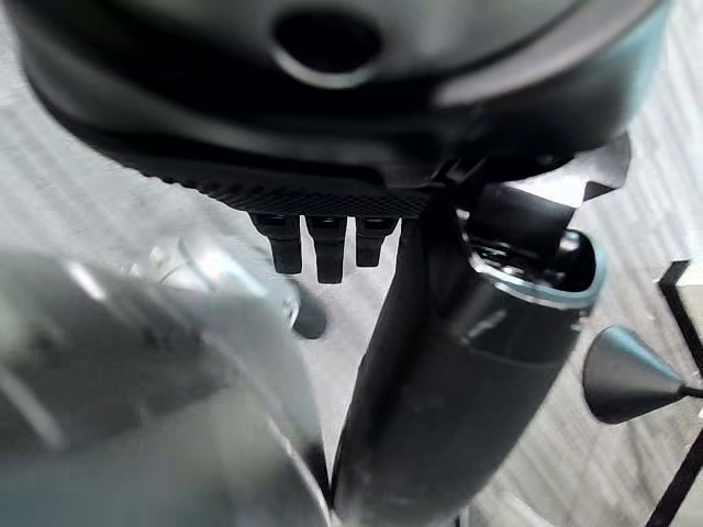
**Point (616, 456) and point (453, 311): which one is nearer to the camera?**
Comparing how far point (616, 456) and point (453, 311) are from the camera, the nearer is point (453, 311).

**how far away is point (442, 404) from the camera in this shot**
Point (442, 404) appears at a camera distance of 7.4 cm.

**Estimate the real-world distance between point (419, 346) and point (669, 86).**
distance from point (419, 346) to point (669, 86) is roughly 115.9 cm

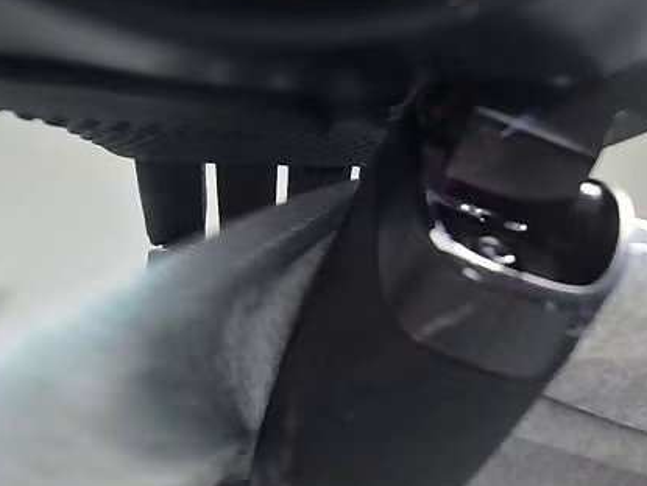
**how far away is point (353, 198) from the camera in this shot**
Point (353, 198) appears at a camera distance of 7.9 cm.

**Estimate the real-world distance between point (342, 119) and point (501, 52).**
distance from point (342, 119) to point (501, 52) is roughly 2.4 cm

